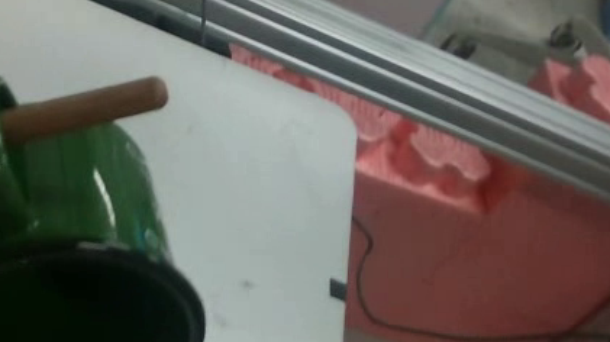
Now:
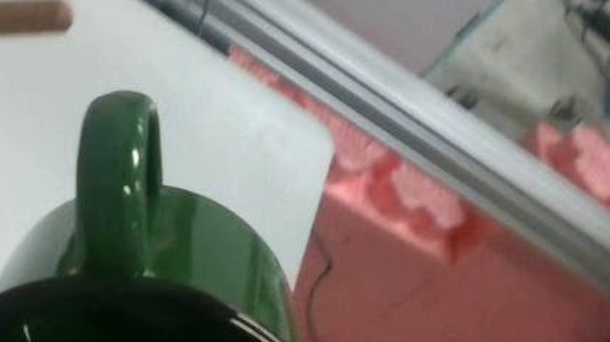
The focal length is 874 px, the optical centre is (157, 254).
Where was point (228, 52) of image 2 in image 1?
[229, 53]
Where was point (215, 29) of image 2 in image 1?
[218, 32]
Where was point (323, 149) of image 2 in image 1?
[347, 134]
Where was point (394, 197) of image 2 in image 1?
[418, 161]
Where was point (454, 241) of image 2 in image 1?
[484, 193]
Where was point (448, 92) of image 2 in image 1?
[445, 43]
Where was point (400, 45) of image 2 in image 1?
[396, 11]
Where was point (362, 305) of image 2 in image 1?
[404, 270]
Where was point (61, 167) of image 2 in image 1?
hidden
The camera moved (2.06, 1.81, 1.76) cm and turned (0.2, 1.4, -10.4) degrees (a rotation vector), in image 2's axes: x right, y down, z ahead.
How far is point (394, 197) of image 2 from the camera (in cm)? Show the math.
Match in image 1: (418, 161)
Lens distortion: small
Corrected for the turn = (418, 161) rotated by (-0.2, -1.4, 10.4) degrees = (407, 211)
Shift in y = 211 - 197 = 14 px
Pixels from centre = 211 - 254 = -43 px
Depth = (focal length · move down - pixels from centre · move ahead) / shift = (874 · 1.81 - (-43) · 1.76) / 14 = (1581.94 - (-75.68)) / 14 = 1657.62 / 14 = 118.4 cm
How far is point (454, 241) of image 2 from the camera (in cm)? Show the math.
Match in image 1: (484, 193)
Lens distortion: small
Corrected for the turn = (484, 193) rotated by (-0.2, -1.4, 10.4) degrees = (465, 254)
Shift in y = 254 - 241 = 13 px
Pixels from centre = 254 - 254 = 0 px
Depth = (focal length · move down - pixels from centre · move ahead) / shift = (874 · 1.81 - 0 · 1.76) / 13 = (1581.94 - 0) / 13 = 1581.94 / 13 = 121.7 cm
